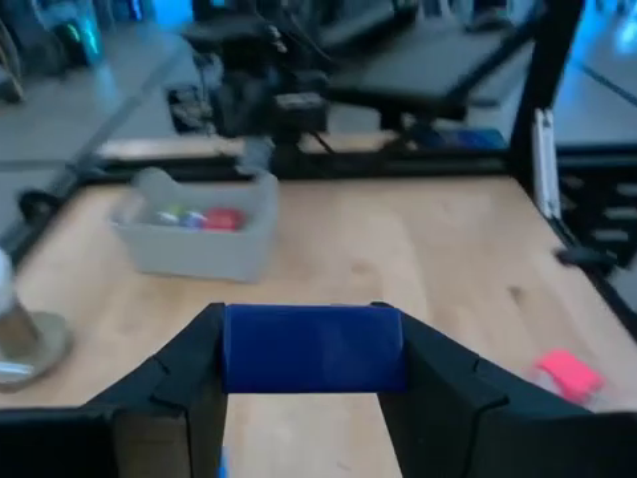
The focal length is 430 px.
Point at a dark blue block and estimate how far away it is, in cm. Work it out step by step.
Location: (301, 349)
Endpoints: (314, 306), (314, 392)
Span in pixels = 392 - 306 = 86 px
Actual span ~ 1.7 cm
Distance = focal length * actual span / span in pixels = 430 * 1.7 / 86 = 8.5 cm
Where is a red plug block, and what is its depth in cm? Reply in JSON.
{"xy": [567, 377], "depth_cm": 36.1}
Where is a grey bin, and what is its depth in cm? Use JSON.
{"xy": [171, 250], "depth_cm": 52.3}
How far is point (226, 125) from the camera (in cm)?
46.5
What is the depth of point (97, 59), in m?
4.66
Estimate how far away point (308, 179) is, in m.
0.72
